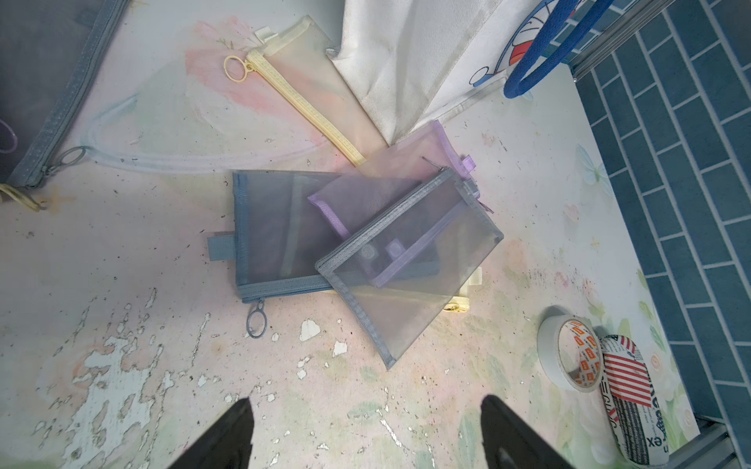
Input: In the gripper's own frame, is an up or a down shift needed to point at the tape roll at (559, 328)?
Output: Down.
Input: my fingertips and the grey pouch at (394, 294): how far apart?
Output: 0.195 m.
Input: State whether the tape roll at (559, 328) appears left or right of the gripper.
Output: Right.
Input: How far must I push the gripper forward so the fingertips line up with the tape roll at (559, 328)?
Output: 0.206 m.
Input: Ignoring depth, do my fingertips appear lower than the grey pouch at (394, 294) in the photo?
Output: Yes.
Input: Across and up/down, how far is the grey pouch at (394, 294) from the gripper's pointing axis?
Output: Right: 0.030 m, down: 0.081 m.
